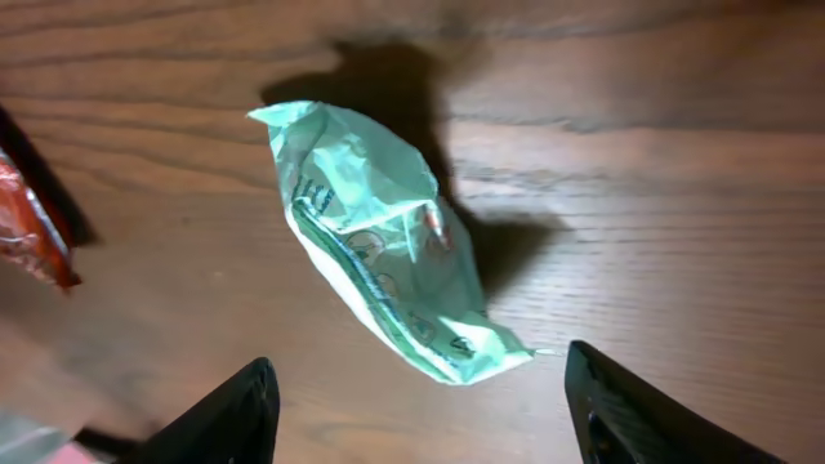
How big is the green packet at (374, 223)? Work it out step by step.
Real size ≈ 10.8 cm
Opposite edges: (301, 101), (470, 383)
Apparent size = √((470 - 301)² + (383 - 101)²) = 329 px
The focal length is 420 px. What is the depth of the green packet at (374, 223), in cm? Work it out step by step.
Depth = focal length · real size / apparent size = 420 · 10.8 / 329 = 13.8 cm
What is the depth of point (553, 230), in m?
0.142
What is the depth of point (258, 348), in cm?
26.5
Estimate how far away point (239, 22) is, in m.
0.134
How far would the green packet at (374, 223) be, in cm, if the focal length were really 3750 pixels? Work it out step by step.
Depth = focal length · real size / apparent size = 3750 · 10.8 / 329 = 123.1 cm
